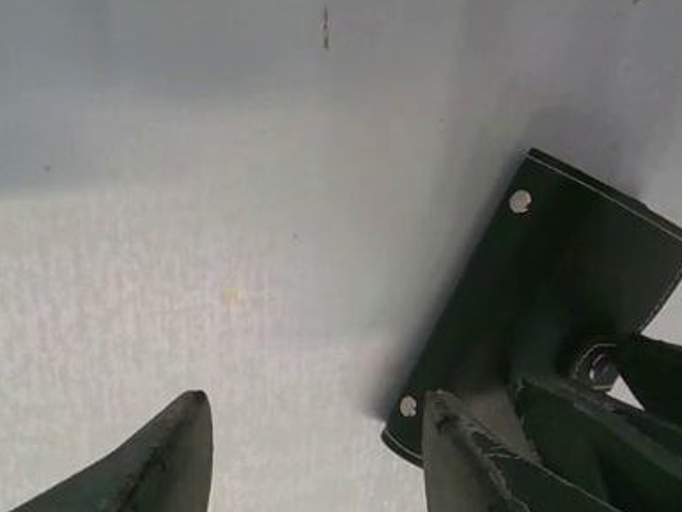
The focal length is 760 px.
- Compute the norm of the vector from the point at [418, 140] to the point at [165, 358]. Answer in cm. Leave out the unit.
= 9.4
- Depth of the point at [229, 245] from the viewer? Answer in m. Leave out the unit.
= 0.205
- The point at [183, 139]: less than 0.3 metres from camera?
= Yep
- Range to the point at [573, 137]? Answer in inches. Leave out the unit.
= 9.8
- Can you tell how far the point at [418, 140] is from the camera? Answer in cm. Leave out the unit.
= 22.1
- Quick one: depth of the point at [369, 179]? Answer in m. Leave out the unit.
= 0.219
